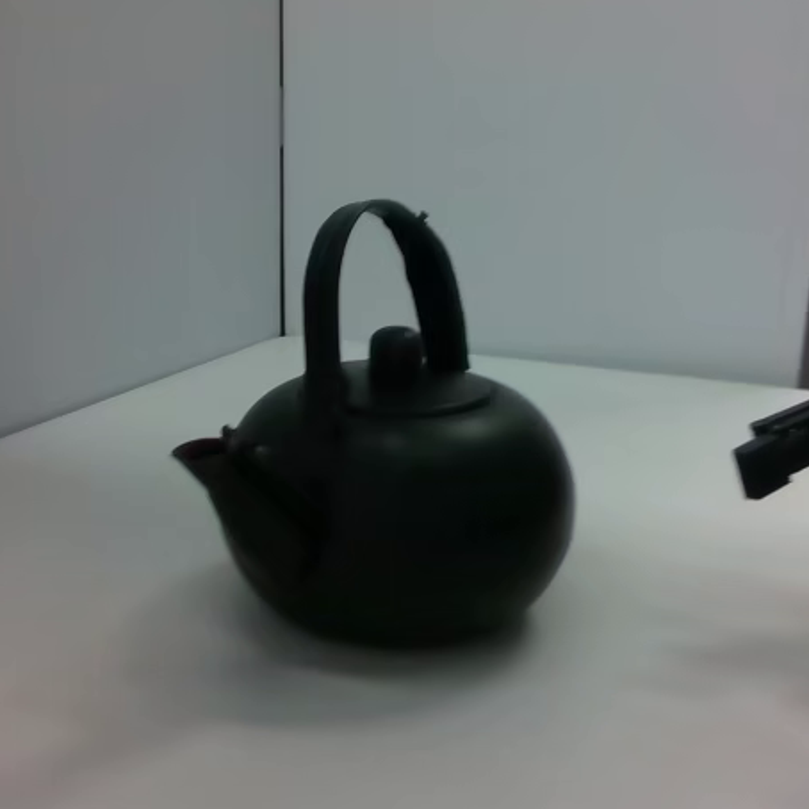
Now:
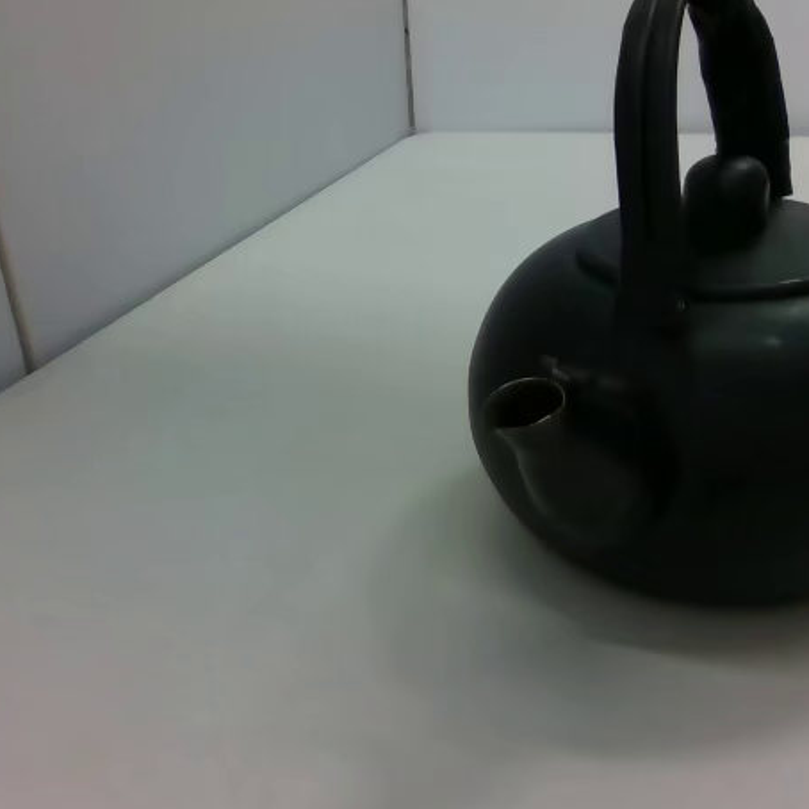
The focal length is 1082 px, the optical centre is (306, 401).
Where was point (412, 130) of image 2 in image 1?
[281, 333]
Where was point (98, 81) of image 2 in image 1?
[0, 250]
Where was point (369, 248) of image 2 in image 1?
[215, 411]
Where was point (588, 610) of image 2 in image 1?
[284, 649]
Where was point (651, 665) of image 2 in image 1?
[315, 683]
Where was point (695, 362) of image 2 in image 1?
[350, 453]
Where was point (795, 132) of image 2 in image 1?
[582, 364]
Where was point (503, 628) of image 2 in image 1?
[217, 656]
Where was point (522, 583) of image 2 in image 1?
[244, 631]
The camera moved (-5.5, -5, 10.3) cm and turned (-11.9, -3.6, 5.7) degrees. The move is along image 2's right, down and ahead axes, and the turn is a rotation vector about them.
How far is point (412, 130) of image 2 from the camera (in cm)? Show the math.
Same point in image 1: (281, 333)
Lens distortion: small
Corrected for the turn = (281, 333) rotated by (11.9, 3.6, -5.7) degrees = (331, 101)
Disparity in x = 331 - 412 = -81 px
Pixels from centre = 331 - 306 = 25 px
Depth = (focal length * move right - pixels from centre * move ahead) / disparity = (1082 * (-5.5) - 25 * 10.3) / (-81) = (-5951 - 257.5) / (-81) = -6208.5 / (-81) = 76.6 cm
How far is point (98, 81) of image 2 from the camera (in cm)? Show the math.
Same point in image 1: (0, 250)
Lens distortion: small
Corrected for the turn = (0, 250) rotated by (11.9, 3.6, -5.7) degrees = (34, 45)
Disparity in x = 34 - 98 = -64 px
Pixels from centre = 34 - 306 = -272 px
Depth = (focal length * move right - pixels from centre * move ahead) / disparity = (1082 * (-5.5) - (-272) * 10.3) / (-64) = (-5951 - (-2801.6)) / (-64) = -3149.4 / (-64) = 49.2 cm
